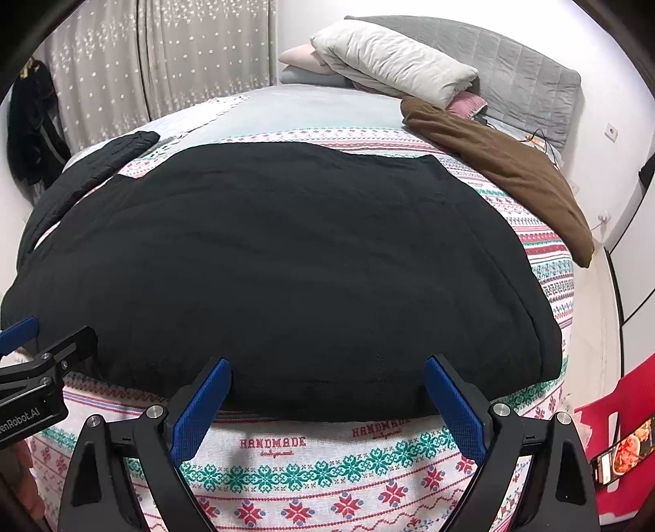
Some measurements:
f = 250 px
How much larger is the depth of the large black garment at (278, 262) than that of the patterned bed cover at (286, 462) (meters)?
0.041
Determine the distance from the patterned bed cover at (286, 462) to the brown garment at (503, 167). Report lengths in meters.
0.529
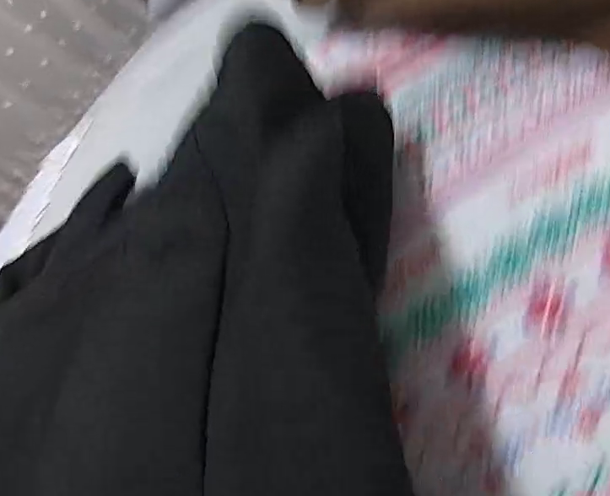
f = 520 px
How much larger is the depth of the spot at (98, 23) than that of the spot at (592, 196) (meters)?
1.818
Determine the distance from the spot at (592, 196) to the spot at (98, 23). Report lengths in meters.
2.286
